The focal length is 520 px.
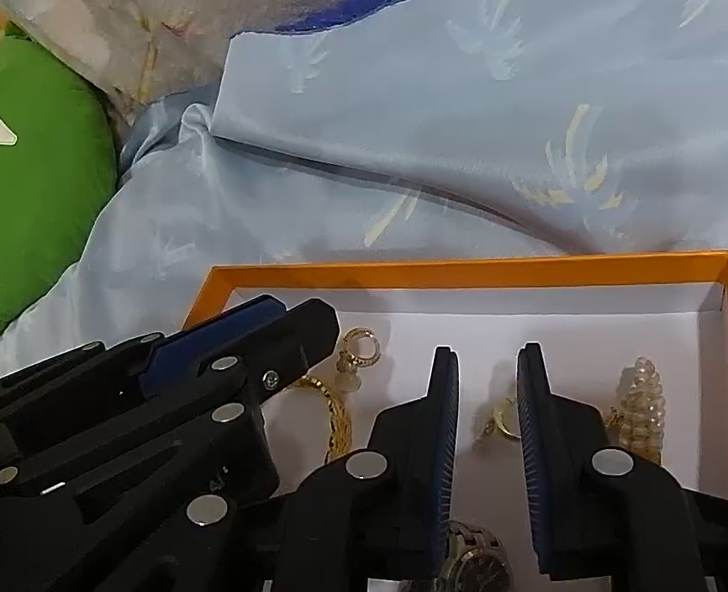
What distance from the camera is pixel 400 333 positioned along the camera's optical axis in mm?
194

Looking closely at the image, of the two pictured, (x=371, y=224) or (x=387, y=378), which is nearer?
(x=387, y=378)

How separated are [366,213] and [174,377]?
118 mm

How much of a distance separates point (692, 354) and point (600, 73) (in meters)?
0.106

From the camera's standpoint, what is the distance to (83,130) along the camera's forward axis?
0.420m

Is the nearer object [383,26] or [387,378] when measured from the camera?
[387,378]

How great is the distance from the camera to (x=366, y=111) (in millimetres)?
223

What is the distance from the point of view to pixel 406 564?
0.066 m

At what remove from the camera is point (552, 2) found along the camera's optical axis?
179 mm

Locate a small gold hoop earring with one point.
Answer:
(498, 420)

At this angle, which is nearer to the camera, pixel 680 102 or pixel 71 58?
pixel 680 102

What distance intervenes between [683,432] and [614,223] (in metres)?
0.070

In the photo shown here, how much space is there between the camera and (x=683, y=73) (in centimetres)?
14.2

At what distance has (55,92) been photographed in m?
0.410

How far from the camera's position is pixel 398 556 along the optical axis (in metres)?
0.066

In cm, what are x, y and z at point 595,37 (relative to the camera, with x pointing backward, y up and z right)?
(-16.5, 9.8, 8.5)

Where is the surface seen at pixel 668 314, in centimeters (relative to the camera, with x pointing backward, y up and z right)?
(-14.1, -0.7, 9.3)
